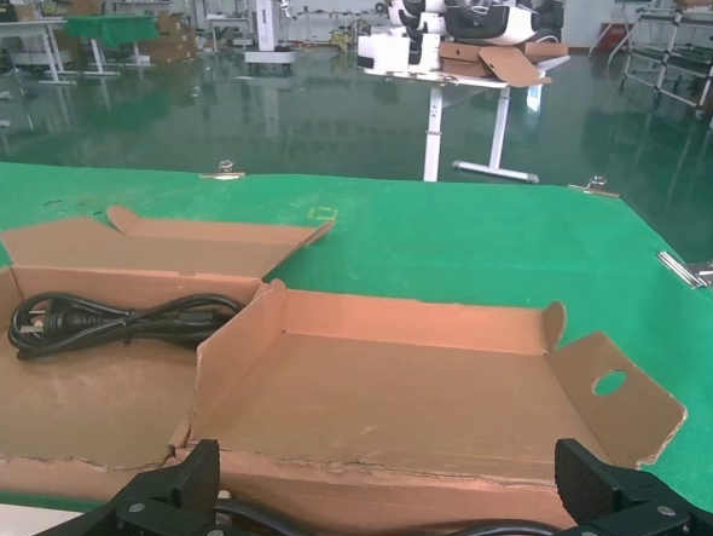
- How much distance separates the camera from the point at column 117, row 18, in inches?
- 177.9in.
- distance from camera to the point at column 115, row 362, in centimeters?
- 39.4cm.
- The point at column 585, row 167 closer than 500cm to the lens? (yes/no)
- Yes.
